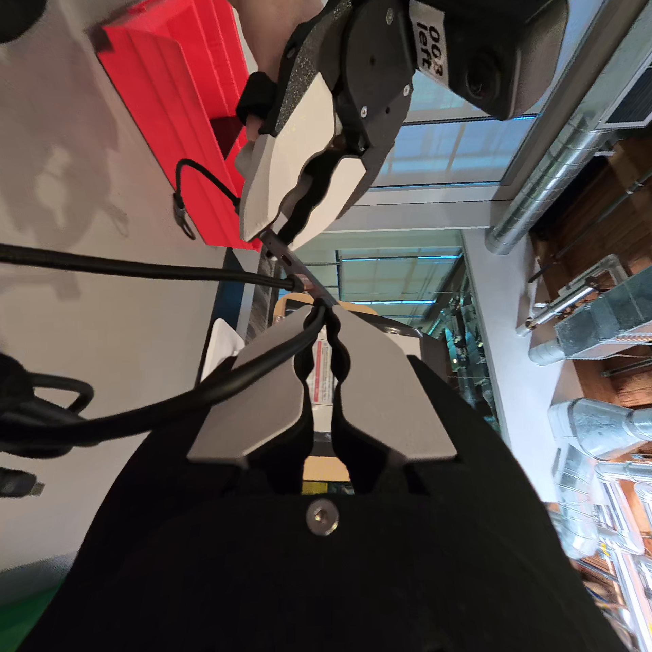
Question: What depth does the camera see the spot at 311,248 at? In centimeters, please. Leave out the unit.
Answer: 404.7

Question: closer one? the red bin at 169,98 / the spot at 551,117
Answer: red bin at 169,98

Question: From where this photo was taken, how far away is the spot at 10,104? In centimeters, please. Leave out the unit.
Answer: 22.3

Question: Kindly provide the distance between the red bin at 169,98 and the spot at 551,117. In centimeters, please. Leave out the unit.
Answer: 363.9

